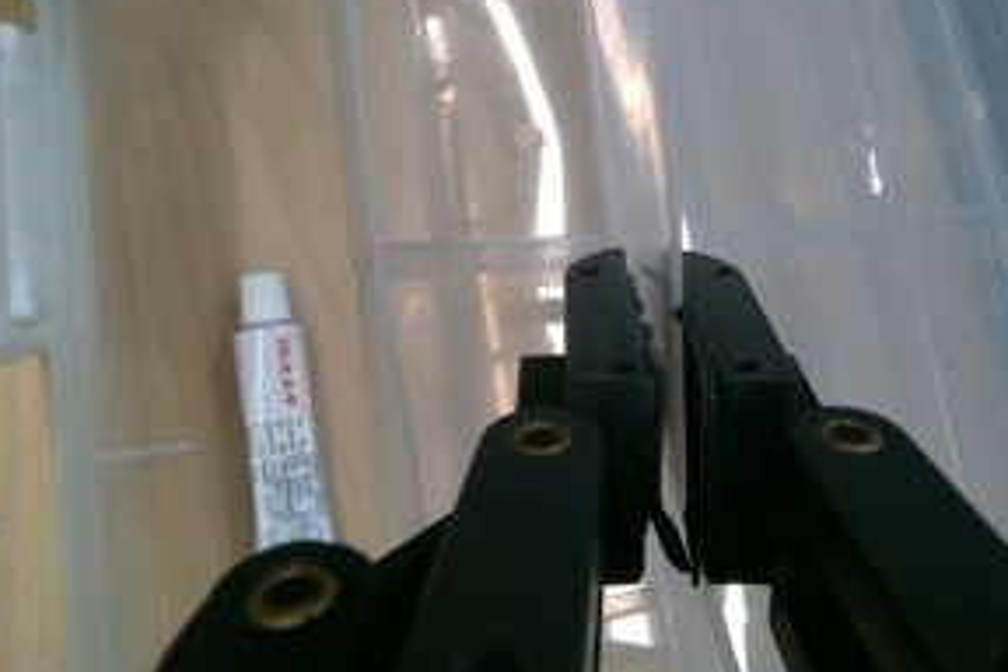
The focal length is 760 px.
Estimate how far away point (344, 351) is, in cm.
26.3
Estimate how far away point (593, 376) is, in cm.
8.0
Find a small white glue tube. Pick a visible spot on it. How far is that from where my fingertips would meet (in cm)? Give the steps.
Where the fingertips would meet: at (643, 303), depth ≈ 11.2 cm
Small white glue tube: at (278, 425), depth ≈ 22.9 cm
Ahead = object depth - fingertip depth = 22.9 - 11.2 = 11.7 cm
Right of the fingertips ≈ -10.1 cm
Down from the fingertips ≈ 4.4 cm
Total distance = √(ahead² + right² + down²) = √(11.7² + (-10.1)² + 4.4²) = 16.1 cm
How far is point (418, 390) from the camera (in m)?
0.269
